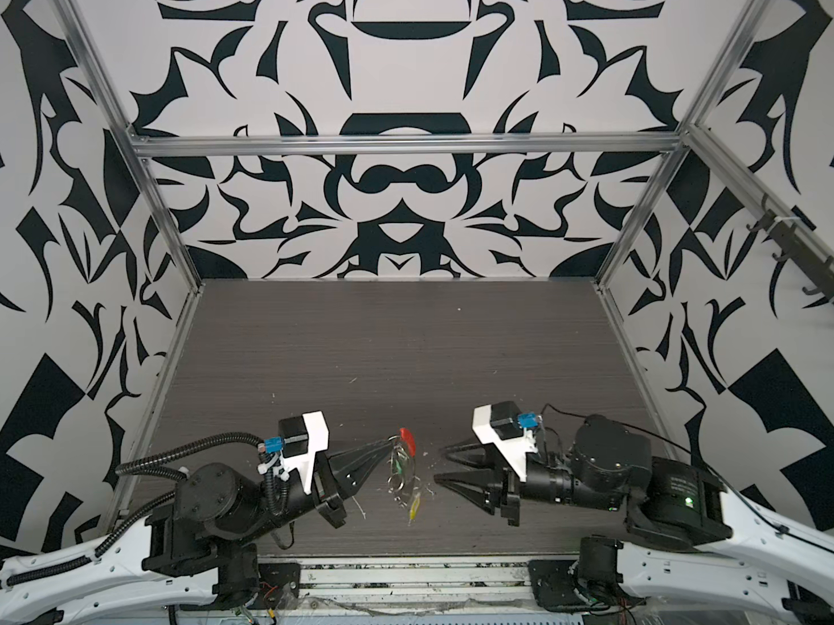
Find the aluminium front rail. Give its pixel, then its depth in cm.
(362, 583), 75.9 cm
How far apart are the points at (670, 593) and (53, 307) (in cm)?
105.0
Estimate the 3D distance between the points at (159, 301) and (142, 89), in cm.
49.2
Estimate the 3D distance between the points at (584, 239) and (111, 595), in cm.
124.2
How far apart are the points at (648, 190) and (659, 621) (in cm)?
89.4
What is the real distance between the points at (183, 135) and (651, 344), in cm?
120.5
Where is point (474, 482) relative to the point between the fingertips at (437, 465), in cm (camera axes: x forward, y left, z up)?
-5.4, -3.4, -0.2
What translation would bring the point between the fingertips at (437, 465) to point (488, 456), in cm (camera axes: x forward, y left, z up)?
-0.4, -6.3, 1.3
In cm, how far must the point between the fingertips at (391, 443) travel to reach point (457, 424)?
9.3
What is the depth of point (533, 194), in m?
1.07
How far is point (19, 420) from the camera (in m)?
0.66
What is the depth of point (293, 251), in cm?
119.5
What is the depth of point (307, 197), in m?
1.07
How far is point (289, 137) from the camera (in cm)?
96.9
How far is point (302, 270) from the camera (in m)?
1.25
